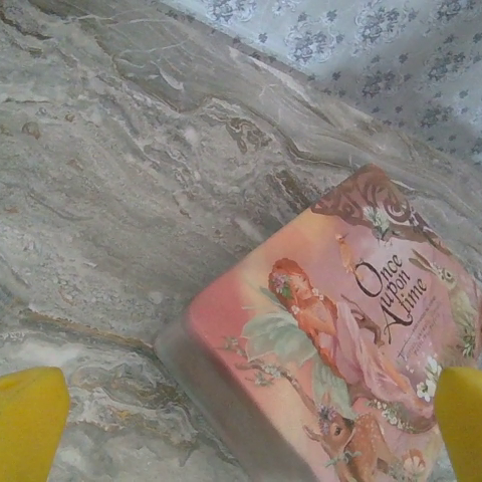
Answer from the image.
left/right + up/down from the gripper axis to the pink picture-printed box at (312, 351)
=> right: 3.9 centimeters, down: 9.3 centimeters
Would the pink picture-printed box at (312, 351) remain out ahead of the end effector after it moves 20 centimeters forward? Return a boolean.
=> false
